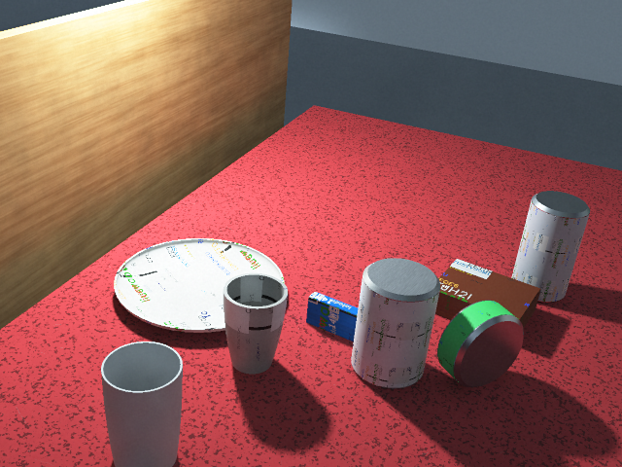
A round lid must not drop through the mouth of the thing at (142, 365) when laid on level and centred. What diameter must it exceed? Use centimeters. around 5.9 centimeters
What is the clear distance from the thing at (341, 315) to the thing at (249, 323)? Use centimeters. around 6.2 centimeters
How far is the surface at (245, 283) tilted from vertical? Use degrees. around 2 deg
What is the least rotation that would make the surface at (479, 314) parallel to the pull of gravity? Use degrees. around 72 deg
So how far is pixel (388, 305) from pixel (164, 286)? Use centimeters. around 29.0 centimeters
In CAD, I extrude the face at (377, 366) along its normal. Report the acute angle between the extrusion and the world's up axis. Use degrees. around 90 deg
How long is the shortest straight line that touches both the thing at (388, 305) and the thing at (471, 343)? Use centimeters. around 0.9 centimeters
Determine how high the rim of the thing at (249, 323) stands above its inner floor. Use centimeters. around 8.2 centimeters
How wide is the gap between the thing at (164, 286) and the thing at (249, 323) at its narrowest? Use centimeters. around 1.8 centimeters
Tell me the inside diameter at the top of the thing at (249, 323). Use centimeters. around 5.5 centimeters
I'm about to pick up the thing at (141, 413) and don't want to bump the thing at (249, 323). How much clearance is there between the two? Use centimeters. around 9.5 centimeters
